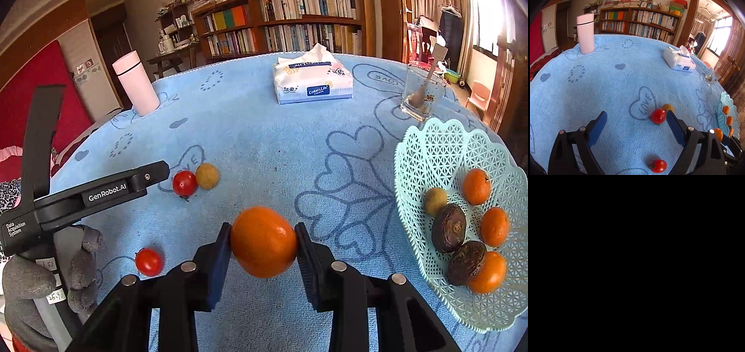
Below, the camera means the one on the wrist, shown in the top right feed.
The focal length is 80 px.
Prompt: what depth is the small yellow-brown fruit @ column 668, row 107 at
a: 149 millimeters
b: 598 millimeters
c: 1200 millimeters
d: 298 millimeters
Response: a

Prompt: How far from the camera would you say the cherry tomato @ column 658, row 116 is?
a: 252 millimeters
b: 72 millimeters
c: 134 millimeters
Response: c

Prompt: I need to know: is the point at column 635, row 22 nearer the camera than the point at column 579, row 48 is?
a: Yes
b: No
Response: b

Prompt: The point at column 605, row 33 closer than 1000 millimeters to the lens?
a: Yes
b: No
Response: b

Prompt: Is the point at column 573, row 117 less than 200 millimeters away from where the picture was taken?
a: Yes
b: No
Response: a

